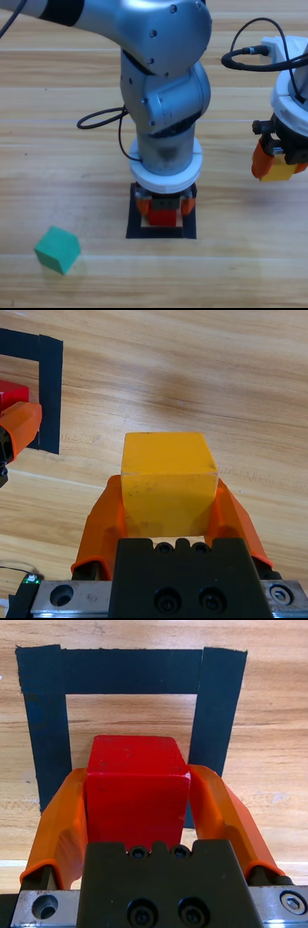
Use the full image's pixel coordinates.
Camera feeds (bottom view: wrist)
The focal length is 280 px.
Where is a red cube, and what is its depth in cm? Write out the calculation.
Position in the image: (136, 788)
Edges: (85, 790), (188, 795)
Span in the image = √((188 - 85)² + (795 - 790)²) = 103 px
True span ≈ 4.0 cm
Depth = focal length × true span / span in the image = 280 × 4.0 / 103 = 10.9 cm
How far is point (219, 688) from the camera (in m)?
0.130
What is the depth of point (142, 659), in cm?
12.4
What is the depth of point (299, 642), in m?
0.121
